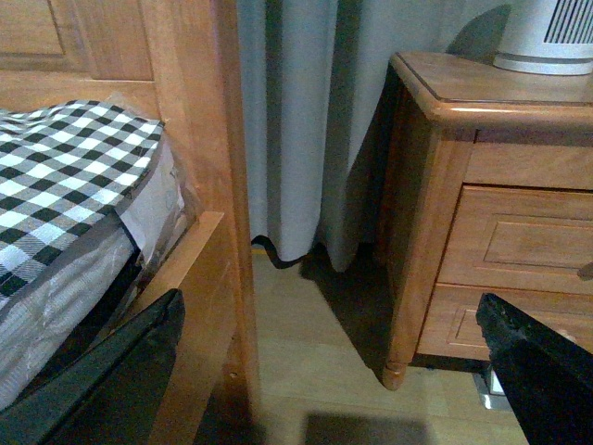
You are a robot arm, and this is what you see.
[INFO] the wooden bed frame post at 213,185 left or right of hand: left
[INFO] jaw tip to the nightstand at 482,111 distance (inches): 13.4
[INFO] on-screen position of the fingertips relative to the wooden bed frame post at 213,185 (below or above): below
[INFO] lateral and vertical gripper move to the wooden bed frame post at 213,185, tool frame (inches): left by 3.4, then down by 2.8
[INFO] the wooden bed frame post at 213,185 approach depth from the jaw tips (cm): 24.8
